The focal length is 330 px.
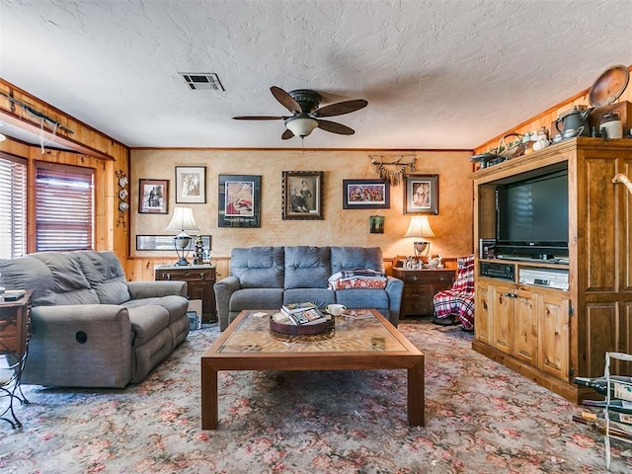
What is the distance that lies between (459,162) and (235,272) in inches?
145

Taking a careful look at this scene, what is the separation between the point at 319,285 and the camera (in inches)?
169

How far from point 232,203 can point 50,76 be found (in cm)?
252

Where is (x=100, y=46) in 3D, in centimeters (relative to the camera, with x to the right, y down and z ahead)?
(-149, -131, 229)

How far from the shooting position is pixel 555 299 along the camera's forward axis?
2.36 m

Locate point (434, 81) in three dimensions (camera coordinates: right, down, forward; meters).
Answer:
(0.99, -1.31, 2.79)

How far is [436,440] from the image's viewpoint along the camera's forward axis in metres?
1.75

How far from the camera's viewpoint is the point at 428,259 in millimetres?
4953

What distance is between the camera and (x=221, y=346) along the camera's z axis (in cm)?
207

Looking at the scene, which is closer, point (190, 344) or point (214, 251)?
point (190, 344)

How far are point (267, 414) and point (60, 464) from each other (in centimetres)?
102

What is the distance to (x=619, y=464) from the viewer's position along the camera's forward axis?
157 centimetres

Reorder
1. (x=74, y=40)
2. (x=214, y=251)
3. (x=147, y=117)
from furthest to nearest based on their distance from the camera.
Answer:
(x=214, y=251) > (x=147, y=117) > (x=74, y=40)

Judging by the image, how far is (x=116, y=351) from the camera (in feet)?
7.55

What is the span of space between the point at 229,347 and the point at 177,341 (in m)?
1.44

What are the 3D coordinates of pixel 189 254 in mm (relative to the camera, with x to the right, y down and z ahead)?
(-1860, 253, 4848)

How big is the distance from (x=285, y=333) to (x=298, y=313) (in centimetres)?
18

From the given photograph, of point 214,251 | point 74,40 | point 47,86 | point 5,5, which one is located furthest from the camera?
point 214,251

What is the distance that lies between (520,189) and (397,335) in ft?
6.06

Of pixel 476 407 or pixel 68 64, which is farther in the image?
pixel 68 64

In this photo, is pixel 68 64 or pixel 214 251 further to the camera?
pixel 214 251

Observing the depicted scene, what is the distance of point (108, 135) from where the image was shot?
4285 millimetres

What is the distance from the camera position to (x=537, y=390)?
236 cm
